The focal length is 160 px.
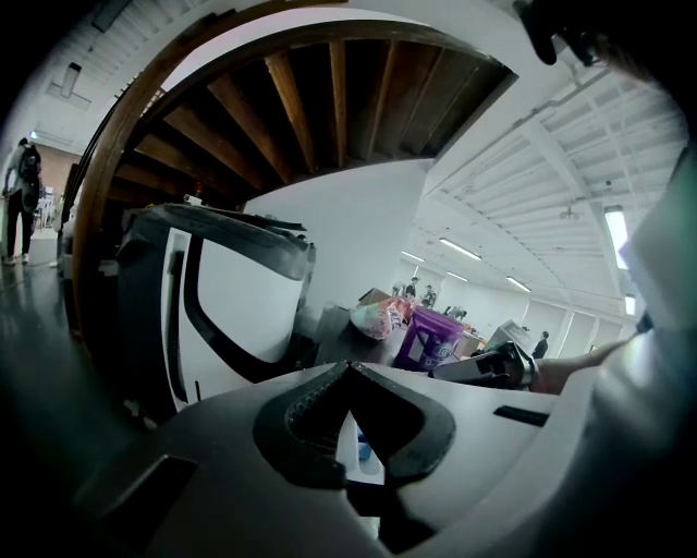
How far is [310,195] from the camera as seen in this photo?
1.535m

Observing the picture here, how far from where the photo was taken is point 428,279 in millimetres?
4979

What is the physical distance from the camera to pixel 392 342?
582 mm

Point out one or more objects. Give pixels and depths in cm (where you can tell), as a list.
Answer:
- drawer [359,452]
- tub [433,338]: 39.6 cm

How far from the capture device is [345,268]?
1.688 metres

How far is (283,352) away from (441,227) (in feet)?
12.625

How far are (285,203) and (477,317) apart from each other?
19.300ft

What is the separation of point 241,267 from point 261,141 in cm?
111.0

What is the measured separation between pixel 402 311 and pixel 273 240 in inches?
21.61

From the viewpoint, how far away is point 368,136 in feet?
3.541

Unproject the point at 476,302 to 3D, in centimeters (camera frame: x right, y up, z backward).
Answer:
(421.2, -68.5, -451.9)

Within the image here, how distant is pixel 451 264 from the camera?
14.952 ft

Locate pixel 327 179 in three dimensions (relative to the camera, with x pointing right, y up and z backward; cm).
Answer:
(-19.4, 103.4, -150.6)

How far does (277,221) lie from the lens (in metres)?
0.557

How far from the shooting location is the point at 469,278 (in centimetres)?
451.8

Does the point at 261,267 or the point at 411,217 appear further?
the point at 411,217

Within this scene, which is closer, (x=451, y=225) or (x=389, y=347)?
(x=389, y=347)

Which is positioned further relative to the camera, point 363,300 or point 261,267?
point 363,300
